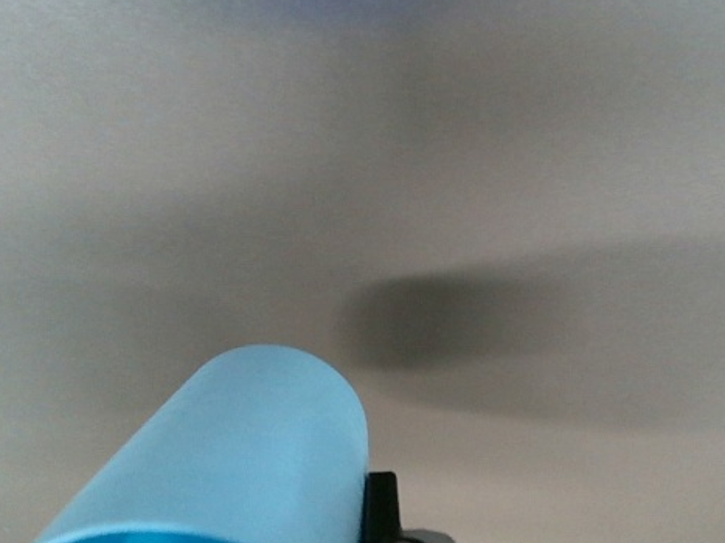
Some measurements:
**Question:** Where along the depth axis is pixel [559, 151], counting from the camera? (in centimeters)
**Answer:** 16.7cm.

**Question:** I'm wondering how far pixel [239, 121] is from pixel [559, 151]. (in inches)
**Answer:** 3.7in.

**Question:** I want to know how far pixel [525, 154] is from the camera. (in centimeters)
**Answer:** 17.0cm.

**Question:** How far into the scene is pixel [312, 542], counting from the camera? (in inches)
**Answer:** 4.6in.

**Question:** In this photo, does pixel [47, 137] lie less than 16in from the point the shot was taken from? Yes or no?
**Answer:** Yes.

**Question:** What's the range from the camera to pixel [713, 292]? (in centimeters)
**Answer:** 17.8cm.

